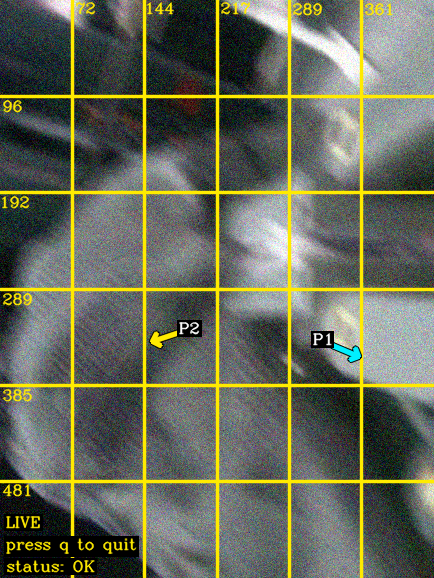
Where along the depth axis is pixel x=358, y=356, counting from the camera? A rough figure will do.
Around 70 millimetres.

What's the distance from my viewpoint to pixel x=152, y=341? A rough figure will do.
The depth is 120 millimetres.

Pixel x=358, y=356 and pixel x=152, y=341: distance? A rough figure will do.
About 61 millimetres.

